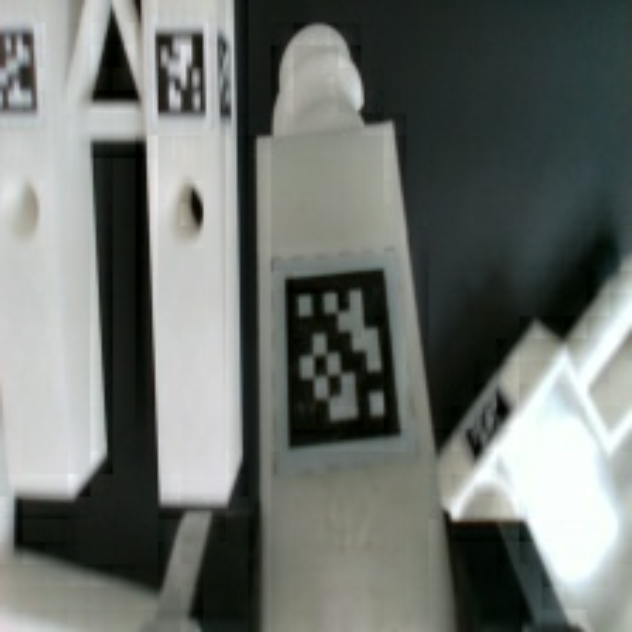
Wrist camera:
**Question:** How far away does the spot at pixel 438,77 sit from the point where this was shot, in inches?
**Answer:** 7.9in

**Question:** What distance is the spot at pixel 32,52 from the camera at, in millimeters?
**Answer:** 176mm

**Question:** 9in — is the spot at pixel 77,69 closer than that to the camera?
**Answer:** yep

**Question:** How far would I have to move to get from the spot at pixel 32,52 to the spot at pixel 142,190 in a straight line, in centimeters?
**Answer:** 5.3cm

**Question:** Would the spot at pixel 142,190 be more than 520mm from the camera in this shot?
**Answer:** nope

